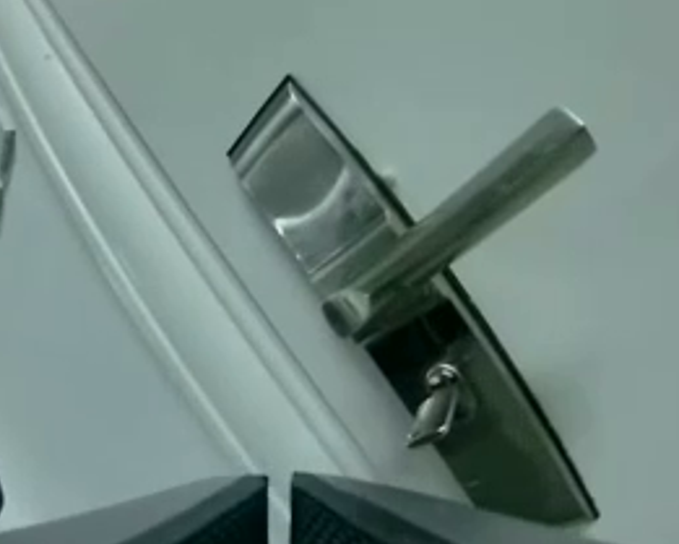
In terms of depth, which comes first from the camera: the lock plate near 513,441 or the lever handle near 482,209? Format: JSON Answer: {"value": "lever handle"}
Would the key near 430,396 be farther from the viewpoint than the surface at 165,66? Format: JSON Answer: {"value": false}
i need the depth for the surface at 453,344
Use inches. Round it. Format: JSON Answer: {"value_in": 8}
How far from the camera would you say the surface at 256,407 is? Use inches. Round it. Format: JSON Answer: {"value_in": 12}
